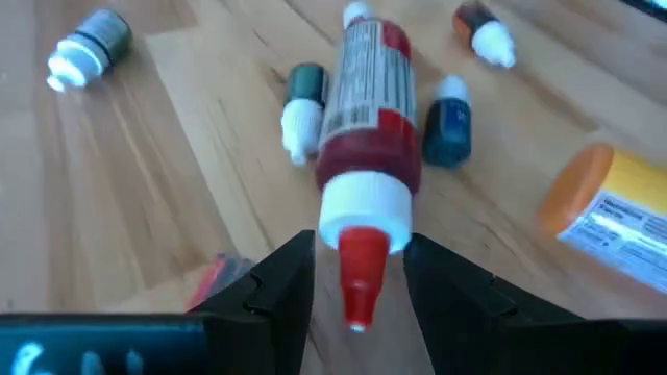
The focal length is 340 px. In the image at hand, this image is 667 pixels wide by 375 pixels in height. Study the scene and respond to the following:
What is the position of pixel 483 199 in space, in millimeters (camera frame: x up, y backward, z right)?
(-4, -132, 58)

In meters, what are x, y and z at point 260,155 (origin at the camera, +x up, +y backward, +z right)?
(0.014, -0.139, -0.031)

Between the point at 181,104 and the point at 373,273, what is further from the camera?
the point at 181,104

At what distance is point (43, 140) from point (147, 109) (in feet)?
0.134

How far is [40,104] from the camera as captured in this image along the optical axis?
0.149 m

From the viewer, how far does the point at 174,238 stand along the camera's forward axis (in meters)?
0.114

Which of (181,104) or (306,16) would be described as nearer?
(181,104)

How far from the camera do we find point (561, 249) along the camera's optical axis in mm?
121

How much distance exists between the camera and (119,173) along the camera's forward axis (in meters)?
0.129

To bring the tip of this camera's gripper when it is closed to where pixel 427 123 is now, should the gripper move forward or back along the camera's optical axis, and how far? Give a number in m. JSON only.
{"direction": "forward", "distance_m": 0.032}

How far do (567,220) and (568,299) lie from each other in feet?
0.088

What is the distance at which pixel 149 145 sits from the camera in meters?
0.138

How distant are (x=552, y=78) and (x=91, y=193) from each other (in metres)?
0.229

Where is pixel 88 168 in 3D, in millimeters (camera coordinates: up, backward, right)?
(9, -129, -96)

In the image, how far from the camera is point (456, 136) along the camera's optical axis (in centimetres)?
13.0

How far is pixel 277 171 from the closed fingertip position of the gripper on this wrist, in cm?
4.9

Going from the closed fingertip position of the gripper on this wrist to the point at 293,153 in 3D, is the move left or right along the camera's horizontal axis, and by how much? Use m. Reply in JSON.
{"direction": "left", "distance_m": 0.026}

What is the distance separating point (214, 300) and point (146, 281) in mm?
57

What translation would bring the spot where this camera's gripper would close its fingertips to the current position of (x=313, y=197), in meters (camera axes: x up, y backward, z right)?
(0.016, -0.019, -0.019)

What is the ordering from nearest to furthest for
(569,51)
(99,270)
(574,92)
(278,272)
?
(278,272) → (99,270) → (574,92) → (569,51)

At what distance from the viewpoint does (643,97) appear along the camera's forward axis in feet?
0.593

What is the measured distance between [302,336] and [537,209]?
103 millimetres

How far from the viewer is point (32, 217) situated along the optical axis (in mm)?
115

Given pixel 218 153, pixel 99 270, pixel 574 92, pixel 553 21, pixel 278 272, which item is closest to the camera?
pixel 278 272

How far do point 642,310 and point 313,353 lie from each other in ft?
0.351

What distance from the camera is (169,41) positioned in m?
0.185

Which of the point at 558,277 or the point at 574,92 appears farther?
the point at 574,92
